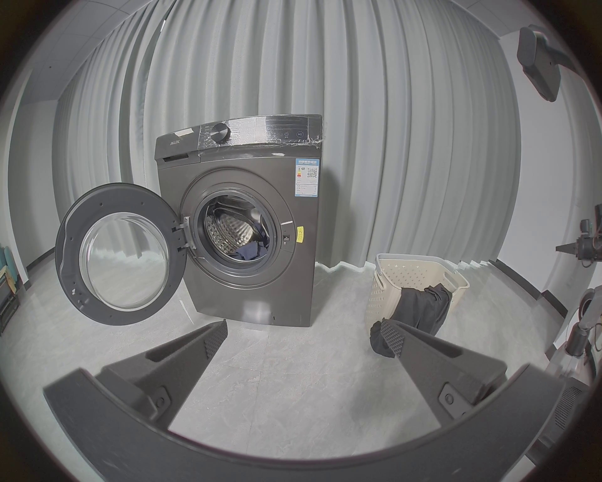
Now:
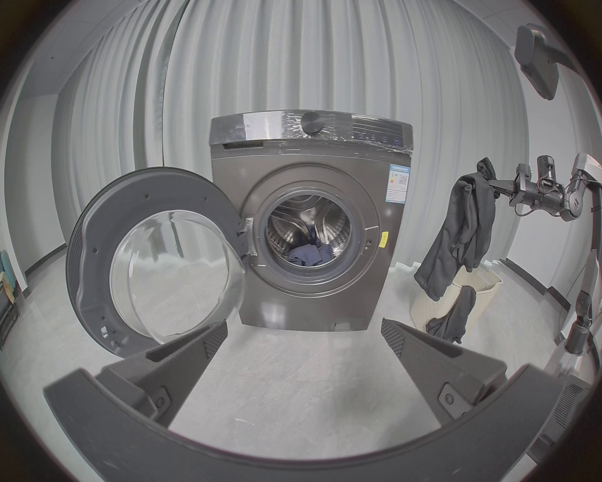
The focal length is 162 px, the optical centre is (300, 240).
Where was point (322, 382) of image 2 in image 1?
[251, 371]
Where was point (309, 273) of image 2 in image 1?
[243, 267]
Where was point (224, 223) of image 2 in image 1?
[160, 221]
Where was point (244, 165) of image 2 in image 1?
[178, 173]
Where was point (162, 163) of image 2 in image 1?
[144, 168]
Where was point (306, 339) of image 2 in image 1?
[249, 330]
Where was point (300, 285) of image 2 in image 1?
[233, 277]
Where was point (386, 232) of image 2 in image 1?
[301, 227]
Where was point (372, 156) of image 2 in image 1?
[276, 154]
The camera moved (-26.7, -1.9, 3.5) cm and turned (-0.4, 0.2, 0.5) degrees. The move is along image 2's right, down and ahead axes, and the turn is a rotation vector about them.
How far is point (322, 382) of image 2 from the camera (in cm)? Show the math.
In image 1: (251, 371)
Lens distortion: too large to triangulate
Depth by eye ~ 47.6 cm
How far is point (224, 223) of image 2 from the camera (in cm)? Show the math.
In image 1: (160, 221)
Lens distortion: too large to triangulate
Depth by eye ~ 38.9 cm
